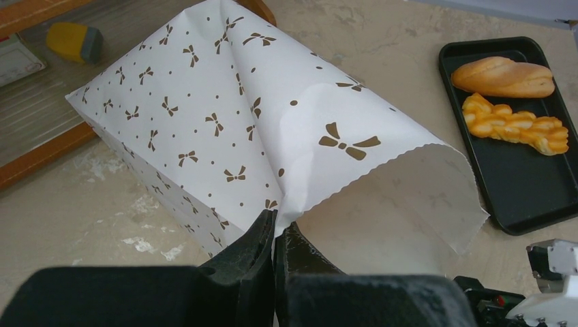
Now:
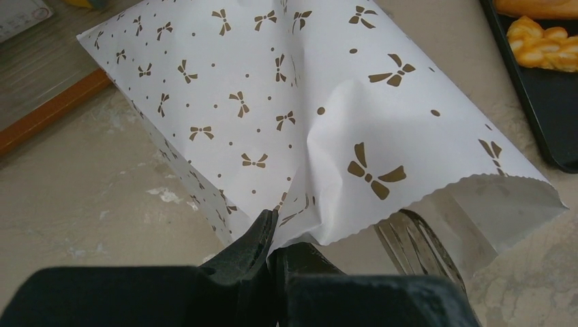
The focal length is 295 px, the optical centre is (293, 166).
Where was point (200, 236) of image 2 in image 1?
hidden
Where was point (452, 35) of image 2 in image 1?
[416, 104]
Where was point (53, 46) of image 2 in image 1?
[42, 95]
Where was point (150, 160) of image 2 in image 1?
[128, 210]
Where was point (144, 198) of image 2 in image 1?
[119, 247]
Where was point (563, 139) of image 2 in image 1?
[508, 203]
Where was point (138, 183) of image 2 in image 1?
[114, 232]
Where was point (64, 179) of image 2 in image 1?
[39, 226]
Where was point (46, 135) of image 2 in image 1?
[24, 182]
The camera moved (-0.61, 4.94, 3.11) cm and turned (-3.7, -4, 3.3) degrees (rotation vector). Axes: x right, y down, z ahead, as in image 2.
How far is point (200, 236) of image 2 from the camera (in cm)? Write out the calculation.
Match in image 1: hidden, so can't triangulate
Estimated depth ≈ 34.8 cm
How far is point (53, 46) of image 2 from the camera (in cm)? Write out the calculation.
Match in image 1: (42, 95)
Lens distortion: small
Corrected for the turn = (42, 95) rotated by (3.7, 4, -3.3) degrees = (68, 93)
Parallax in y = 93 - 46 = 47 px
Pixels from centre = 93 - 166 = -73 px
Depth = (focal length × move down - pixels from centre × move ahead) / parallax = (295 × 4.94 - (-73) × 3.11) / 47 = (1457.3 - (-227.03)) / 47 = 1684.33 / 47 = 35.8 cm
